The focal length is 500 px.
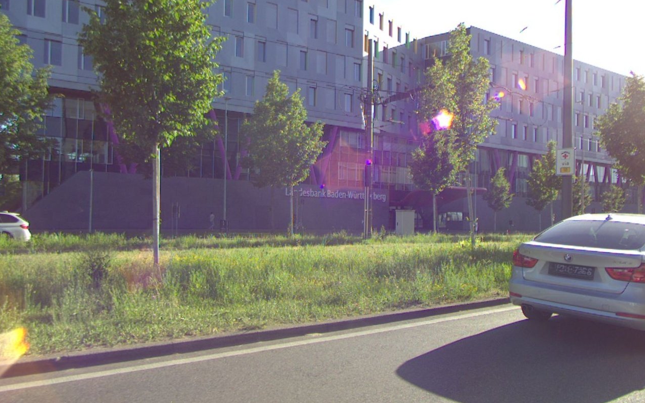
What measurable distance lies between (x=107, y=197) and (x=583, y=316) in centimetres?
4388

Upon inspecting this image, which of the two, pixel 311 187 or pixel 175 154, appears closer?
pixel 175 154

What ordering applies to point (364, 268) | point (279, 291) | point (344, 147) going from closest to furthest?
point (279, 291) < point (364, 268) < point (344, 147)

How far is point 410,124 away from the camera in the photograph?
243ft

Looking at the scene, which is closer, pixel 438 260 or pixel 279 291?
pixel 279 291

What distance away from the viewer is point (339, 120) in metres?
59.2

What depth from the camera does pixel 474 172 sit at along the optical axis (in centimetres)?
7611

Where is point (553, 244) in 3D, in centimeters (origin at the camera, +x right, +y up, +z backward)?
(245, -44, -562)

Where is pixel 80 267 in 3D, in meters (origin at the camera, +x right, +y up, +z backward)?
(-4.19, -1.10, -8.27)

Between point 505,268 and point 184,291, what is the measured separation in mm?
4607

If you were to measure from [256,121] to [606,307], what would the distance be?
35431 millimetres

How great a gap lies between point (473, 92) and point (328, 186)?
43.2 m

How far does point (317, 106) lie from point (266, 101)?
17864 millimetres

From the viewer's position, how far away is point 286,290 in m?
7.81

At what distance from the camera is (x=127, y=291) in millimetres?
6765

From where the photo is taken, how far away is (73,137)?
143 feet

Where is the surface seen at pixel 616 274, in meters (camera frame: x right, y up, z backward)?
(2.94, -0.71, -5.36)

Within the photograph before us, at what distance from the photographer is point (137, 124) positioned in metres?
9.66

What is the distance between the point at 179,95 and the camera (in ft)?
32.4

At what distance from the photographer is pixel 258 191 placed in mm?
52743

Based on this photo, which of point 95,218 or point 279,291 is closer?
point 279,291

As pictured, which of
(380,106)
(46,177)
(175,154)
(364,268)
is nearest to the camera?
(364,268)

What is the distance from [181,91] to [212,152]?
4252 cm
